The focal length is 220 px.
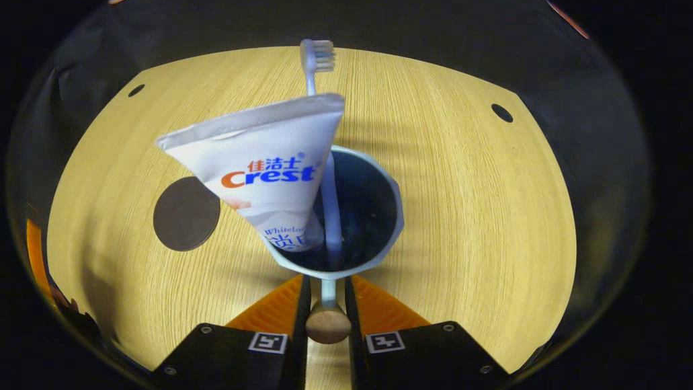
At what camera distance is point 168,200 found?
0.197 m

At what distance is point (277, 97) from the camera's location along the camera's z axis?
27.8 centimetres

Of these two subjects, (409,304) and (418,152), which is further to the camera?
(418,152)

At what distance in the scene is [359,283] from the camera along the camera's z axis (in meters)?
0.137

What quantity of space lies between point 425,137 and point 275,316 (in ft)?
0.904

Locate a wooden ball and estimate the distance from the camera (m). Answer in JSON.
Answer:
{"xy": [328, 323], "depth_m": 0.094}

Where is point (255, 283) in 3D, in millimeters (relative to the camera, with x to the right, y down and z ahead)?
(-84, 97, 177)

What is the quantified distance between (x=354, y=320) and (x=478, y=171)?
26.0cm

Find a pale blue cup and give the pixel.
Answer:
[386,208]

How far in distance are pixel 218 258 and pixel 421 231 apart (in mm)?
211

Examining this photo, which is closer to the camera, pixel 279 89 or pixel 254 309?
pixel 254 309

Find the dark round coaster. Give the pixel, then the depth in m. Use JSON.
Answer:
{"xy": [185, 213], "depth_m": 0.194}

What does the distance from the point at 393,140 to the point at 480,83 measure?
341mm

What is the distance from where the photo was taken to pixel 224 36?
28.7 centimetres

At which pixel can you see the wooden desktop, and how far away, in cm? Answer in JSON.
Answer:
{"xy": [470, 208], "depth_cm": 23.2}

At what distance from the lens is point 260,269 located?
0.602ft

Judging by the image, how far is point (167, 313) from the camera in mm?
142

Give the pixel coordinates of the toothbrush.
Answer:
(317,56)

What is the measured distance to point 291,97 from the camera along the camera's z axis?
27.9 cm

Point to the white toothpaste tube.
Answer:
(259, 161)

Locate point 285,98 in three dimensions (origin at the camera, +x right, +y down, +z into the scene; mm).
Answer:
(-86, -160, 278)

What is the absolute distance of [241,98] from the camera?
272mm

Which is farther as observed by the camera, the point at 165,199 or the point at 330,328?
the point at 165,199
